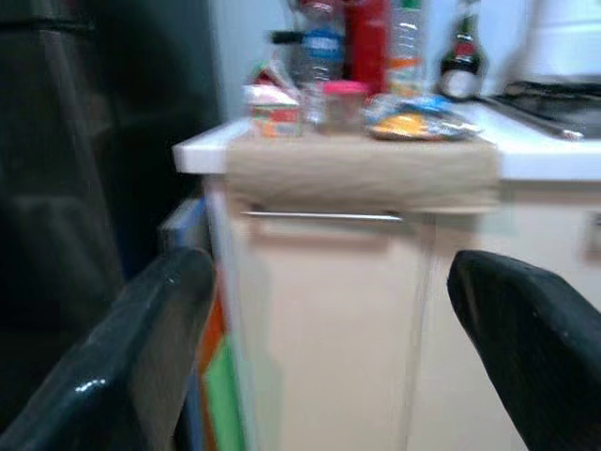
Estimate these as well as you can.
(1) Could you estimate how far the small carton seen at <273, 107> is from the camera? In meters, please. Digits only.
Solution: 0.525
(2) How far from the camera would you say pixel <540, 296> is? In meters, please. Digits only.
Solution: 0.068
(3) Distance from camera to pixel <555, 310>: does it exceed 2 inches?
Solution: Yes
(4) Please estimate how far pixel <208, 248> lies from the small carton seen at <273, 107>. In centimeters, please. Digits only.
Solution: 23.1
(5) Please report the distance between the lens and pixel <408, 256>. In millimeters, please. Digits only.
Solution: 531
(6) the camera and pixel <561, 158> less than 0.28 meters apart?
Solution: No
